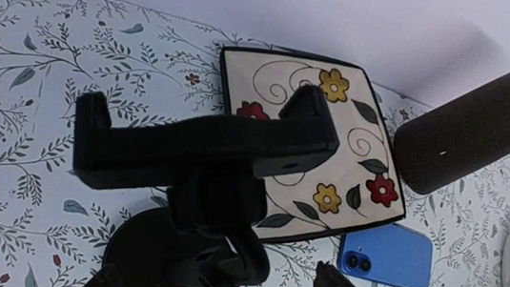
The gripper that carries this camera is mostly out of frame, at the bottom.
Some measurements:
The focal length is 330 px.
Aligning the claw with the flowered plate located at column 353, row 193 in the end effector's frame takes 0.146 metres right and 0.127 metres down.
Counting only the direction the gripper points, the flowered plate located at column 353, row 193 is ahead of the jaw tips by 0.198 metres.
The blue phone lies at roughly 0.308 metres from the camera.
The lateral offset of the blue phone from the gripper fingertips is 0.194 metres right.
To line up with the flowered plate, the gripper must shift right.
